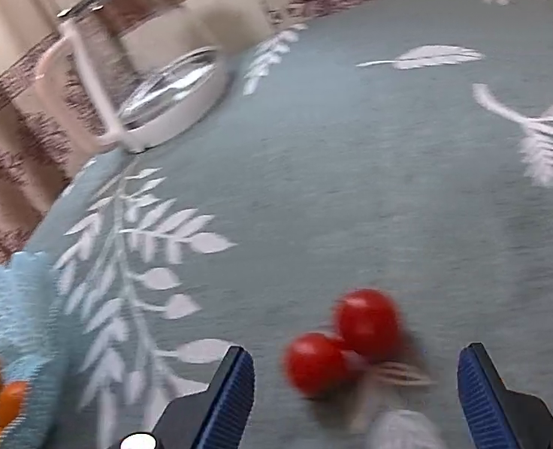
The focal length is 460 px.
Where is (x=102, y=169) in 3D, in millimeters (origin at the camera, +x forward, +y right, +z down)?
(525, -210, -66)

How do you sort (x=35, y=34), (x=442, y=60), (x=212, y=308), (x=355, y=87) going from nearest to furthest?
(x=212, y=308) < (x=442, y=60) < (x=355, y=87) < (x=35, y=34)

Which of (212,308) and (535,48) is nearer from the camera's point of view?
(212,308)

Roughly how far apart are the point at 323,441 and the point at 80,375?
18.5cm

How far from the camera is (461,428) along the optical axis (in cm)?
14.4

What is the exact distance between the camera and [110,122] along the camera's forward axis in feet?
1.578

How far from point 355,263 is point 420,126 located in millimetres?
110

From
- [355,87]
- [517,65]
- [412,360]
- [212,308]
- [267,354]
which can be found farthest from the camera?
[355,87]

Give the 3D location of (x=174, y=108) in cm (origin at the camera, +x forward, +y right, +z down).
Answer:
(47.7, -11.1, -12.3)

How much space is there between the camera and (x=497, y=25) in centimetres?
33.6

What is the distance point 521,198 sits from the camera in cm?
20.2

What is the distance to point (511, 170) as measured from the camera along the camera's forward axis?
0.711 ft

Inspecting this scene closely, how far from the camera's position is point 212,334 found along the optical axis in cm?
24.4

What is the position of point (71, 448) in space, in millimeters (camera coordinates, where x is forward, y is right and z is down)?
(232, -127, 129)

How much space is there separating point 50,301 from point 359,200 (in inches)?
9.16

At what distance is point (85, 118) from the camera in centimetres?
70.4

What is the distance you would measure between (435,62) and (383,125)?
8.3 centimetres

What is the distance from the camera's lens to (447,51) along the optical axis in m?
0.334

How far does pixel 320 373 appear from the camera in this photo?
0.173 m

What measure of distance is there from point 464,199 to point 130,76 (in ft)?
1.304

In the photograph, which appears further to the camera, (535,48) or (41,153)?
(41,153)

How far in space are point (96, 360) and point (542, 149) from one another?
0.298 m

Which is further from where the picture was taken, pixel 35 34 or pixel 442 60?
pixel 35 34
